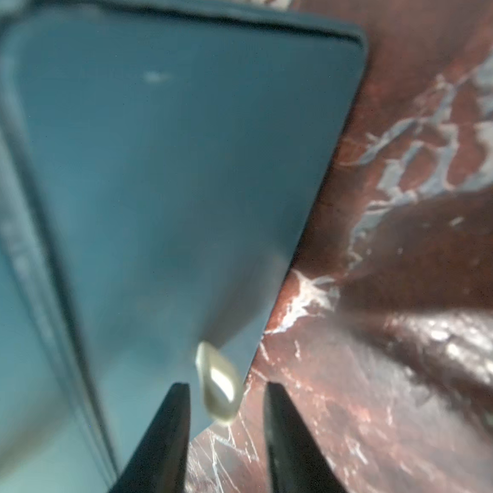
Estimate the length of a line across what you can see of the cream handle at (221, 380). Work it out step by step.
Actual size ≈ 1.3 cm
Edges: (200, 385), (240, 377)
Size in the image = √((240 − 200)² + (385 − 377)²) = 41 px
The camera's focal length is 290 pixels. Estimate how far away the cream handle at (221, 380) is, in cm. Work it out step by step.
Distance from the camera = focal length × actual size ÷ size in the image = 290 × 1.3 ÷ 41 = 9.2 cm
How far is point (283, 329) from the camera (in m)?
0.127
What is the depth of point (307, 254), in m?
0.104
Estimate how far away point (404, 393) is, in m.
0.087
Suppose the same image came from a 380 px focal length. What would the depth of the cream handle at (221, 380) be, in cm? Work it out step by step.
Distance from the camera = focal length × actual size ÷ size in the image = 380 × 1.3 ÷ 41 = 12.0 cm
